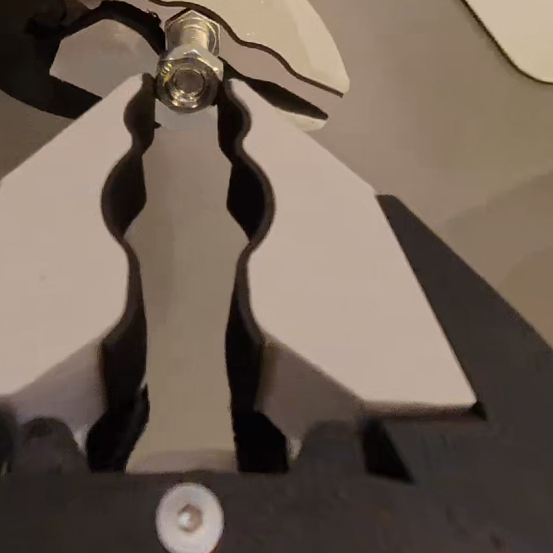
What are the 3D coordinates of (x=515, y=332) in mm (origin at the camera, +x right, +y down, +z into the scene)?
(30, 5, 81)

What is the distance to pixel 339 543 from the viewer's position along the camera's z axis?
5.7 cm

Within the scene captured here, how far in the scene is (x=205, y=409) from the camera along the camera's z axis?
0.918ft

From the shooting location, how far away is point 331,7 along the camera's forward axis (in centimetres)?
31.8

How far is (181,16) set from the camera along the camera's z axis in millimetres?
149

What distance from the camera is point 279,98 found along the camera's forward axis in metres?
0.176

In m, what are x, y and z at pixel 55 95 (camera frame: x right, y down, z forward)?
(-0.072, -0.058, 0.163)

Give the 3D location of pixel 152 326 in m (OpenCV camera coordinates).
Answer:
(-0.062, 0.021, 0.277)

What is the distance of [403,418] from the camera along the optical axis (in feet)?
0.234

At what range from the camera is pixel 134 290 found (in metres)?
0.077

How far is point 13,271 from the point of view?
7.6 centimetres

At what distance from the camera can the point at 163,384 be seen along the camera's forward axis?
0.276m
